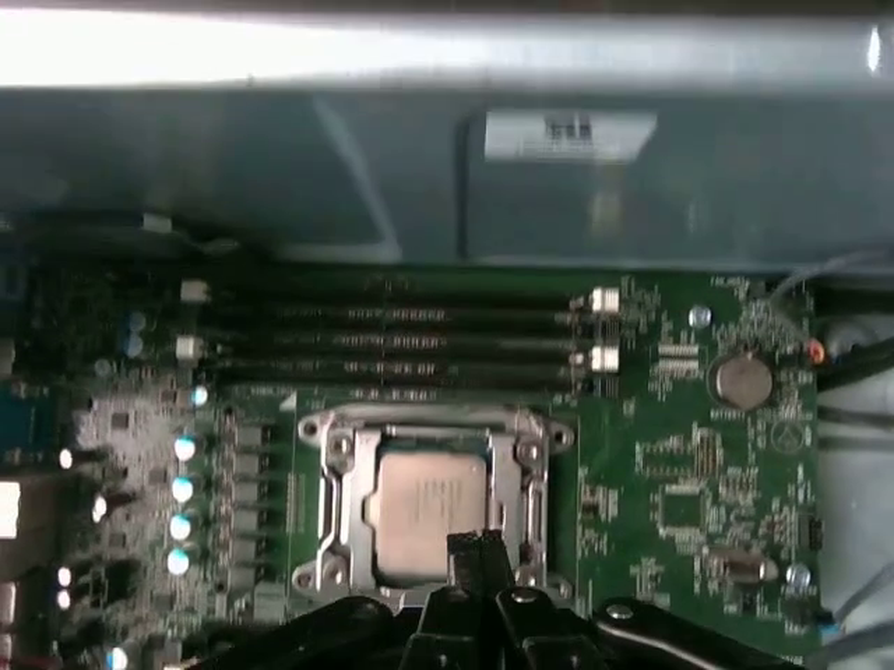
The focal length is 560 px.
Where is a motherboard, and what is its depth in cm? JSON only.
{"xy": [284, 432], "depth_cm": 21.0}
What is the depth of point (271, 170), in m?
0.125
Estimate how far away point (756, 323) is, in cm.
20.9
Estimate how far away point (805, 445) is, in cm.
20.5
